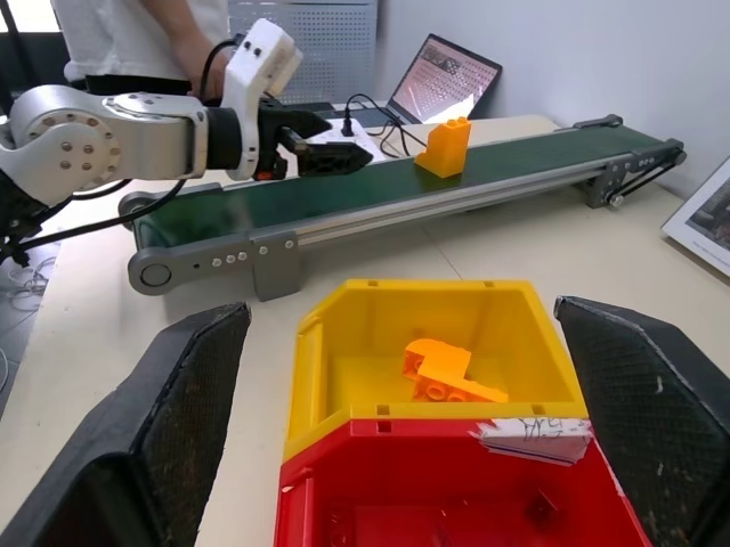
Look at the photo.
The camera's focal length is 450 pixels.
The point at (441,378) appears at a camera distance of 12 inches.
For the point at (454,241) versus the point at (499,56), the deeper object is the point at (499,56).
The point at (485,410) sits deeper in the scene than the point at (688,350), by 7 inches.
